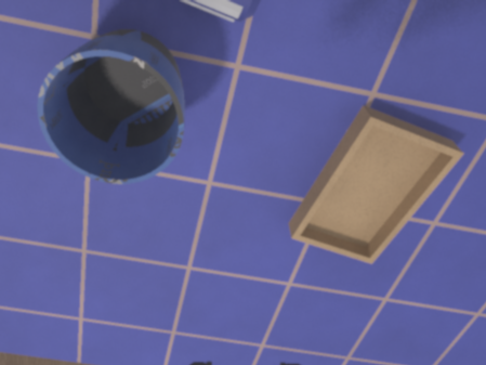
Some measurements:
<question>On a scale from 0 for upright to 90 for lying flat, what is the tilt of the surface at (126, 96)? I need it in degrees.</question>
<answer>Approximately 90°</answer>
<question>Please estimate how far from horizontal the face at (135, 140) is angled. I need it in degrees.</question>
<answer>Approximately 82°</answer>
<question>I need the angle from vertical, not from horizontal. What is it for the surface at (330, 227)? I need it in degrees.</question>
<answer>Approximately 89°</answer>
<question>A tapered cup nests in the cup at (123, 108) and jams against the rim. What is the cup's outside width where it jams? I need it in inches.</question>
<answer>Approximately 2 in</answer>
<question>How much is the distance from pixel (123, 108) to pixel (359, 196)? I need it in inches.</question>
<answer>Approximately 5 in</answer>
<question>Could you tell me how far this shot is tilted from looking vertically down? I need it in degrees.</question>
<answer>Approximately 34°</answer>
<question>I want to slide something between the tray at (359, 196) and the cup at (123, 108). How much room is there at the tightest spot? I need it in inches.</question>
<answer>Approximately 3 in</answer>
